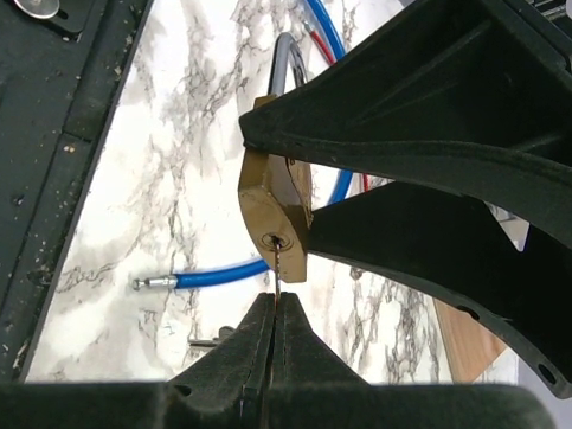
Which of point 354,285 and point 212,160 is at the front, depth-wise?

point 212,160

Depth estimate for point 223,24, please. Measure in centimetres. Number only.

44.7

From the camera, how far is point 40,205 (centimetres)? Number only.

31.6

checking depth order, point 29,206 or point 119,15 nearer the camera?

point 29,206

Looking at this photo, what's the depth of point 111,238 (centimetres)? Number only.

33.9

If you measured straight from point 40,205 to point 111,238 with a ruler, what would you get (centimetres)? Number only.

5.1

